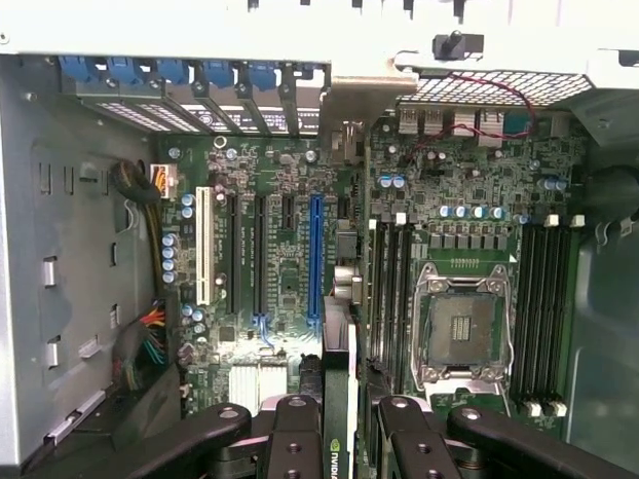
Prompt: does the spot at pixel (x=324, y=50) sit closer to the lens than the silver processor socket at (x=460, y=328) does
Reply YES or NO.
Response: YES

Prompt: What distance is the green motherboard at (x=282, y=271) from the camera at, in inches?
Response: It's roughly 12.1 inches from the lens.

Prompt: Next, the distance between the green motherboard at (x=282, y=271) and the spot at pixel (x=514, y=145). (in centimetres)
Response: About 20.1 centimetres apart.

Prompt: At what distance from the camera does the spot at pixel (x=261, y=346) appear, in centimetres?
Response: Roughly 31.2 centimetres from the viewpoint.

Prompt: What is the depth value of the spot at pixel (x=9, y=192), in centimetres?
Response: Around 15.9 centimetres.

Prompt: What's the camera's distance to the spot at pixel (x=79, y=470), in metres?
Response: Estimated at 0.184 metres.

